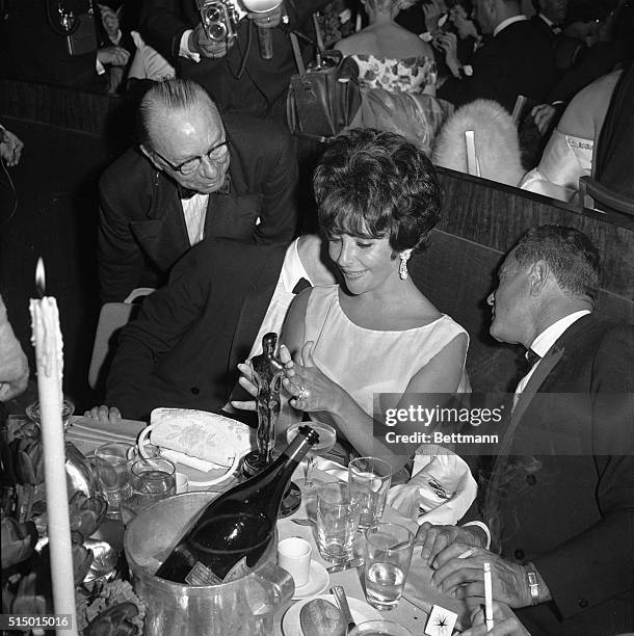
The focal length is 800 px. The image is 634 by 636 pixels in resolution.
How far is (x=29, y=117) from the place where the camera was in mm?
4230

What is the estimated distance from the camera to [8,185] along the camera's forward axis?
432cm

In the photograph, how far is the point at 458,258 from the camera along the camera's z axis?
105 inches

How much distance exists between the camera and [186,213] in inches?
122

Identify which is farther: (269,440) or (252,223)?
(252,223)

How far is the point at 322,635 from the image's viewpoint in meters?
1.21

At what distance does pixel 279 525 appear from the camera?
1505 mm

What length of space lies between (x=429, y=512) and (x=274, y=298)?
0.97 meters

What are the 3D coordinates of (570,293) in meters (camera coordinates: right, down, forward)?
(0.64, -0.06, 2.04)

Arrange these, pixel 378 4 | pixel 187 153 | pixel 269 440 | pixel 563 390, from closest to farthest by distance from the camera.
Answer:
pixel 269 440 → pixel 563 390 → pixel 187 153 → pixel 378 4

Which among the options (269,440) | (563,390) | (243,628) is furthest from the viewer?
(563,390)

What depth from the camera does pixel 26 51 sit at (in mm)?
4340

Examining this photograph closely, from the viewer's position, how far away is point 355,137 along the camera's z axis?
7.05ft

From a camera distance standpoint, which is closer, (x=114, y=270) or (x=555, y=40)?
(x=114, y=270)

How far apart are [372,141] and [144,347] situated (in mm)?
972

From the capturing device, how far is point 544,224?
2340 millimetres

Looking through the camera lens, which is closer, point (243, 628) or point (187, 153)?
point (243, 628)

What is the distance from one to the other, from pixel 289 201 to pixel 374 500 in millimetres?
1827

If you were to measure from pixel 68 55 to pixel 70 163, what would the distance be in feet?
2.27

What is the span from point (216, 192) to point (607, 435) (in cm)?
175

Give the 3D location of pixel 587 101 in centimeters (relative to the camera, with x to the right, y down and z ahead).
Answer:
(99, -79, 294)

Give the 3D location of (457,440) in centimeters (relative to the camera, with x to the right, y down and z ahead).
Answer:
(40, 35, 227)

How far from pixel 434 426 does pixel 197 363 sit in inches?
31.3
